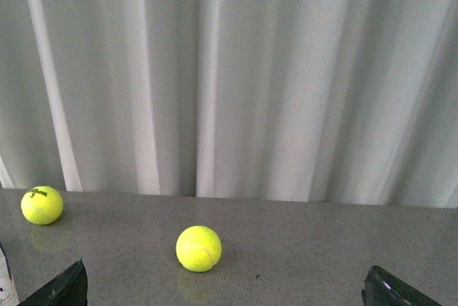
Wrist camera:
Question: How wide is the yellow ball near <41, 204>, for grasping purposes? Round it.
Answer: About 0.07 m

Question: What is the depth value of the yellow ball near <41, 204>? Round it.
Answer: About 0.56 m

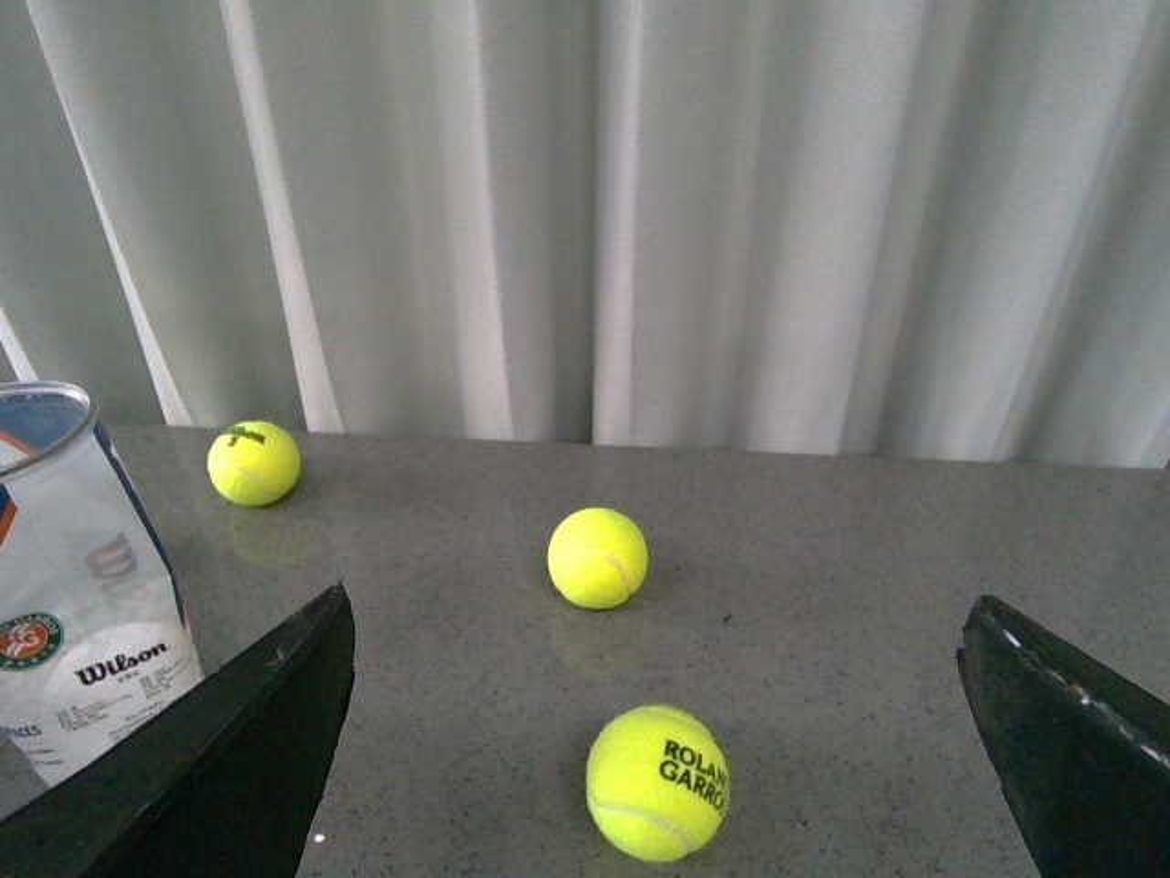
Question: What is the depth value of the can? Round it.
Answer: About 0.29 m

